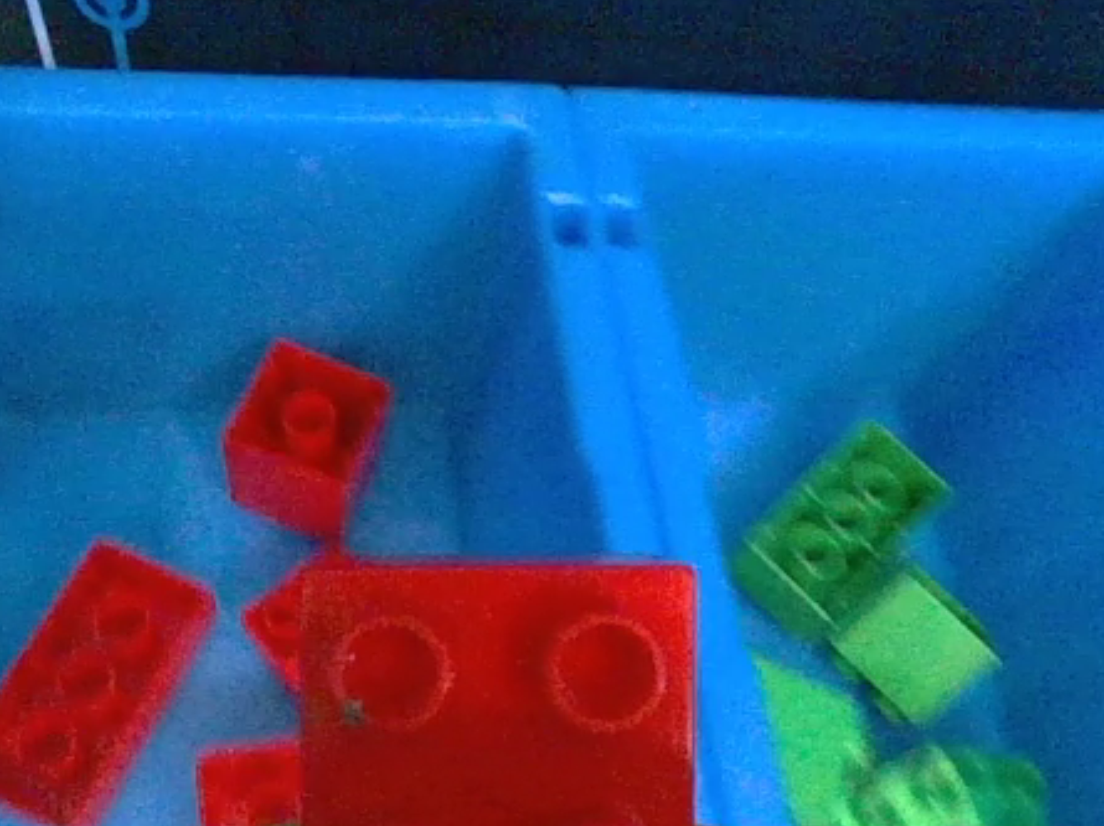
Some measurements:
How wide must the gripper open to fit around the red lego near <50, 747>? Answer in cm. Digits only.
=> 3.4
please estimate depth for the red lego near <50, 747>
Answer in cm. Digits only.
=> 21.9
the green lego near <817, 556> how wide
Answer in cm. Digits only.
=> 3.5
